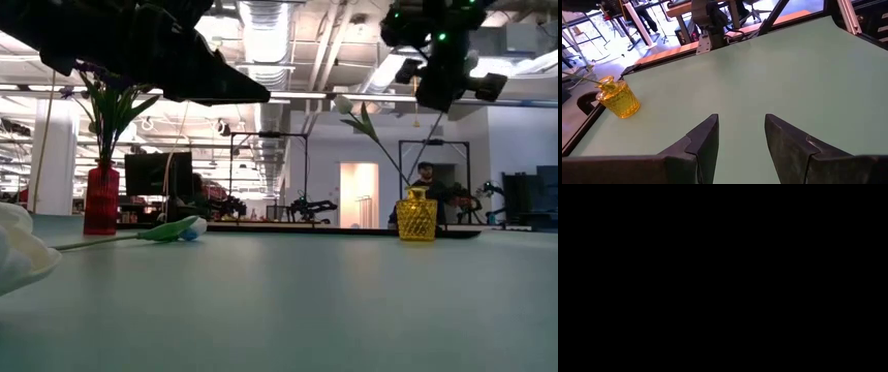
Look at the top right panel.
Estimate how far from the lens the yellow vase located at (x=618, y=97) is.
A. 1.859 m B. 0.176 m C. 0.386 m D. 0.847 m
Answer: C
How long is it, the yellow vase located at (x=618, y=97)?
A. 0.108 m B. 0.032 m C. 0.059 m D. 0.017 m
Answer: A
